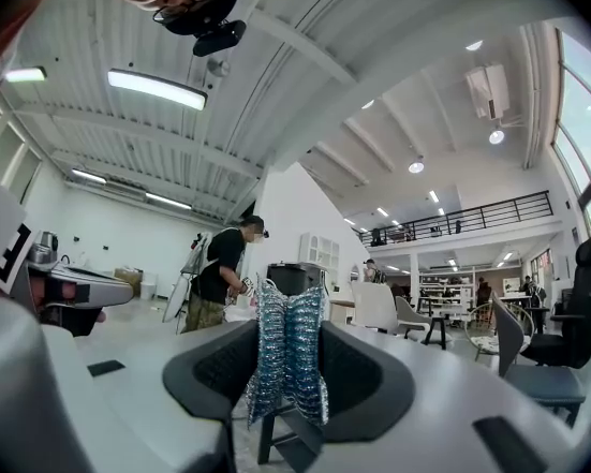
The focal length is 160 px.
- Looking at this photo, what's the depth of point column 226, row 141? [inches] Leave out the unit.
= 78.3
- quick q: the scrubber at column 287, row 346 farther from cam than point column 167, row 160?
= nope
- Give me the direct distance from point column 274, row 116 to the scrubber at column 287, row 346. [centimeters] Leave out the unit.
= 213.8
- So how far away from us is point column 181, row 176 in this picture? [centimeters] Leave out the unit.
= 289.1
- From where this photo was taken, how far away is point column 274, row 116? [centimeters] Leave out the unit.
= 163.0
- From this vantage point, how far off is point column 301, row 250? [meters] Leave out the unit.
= 3.217
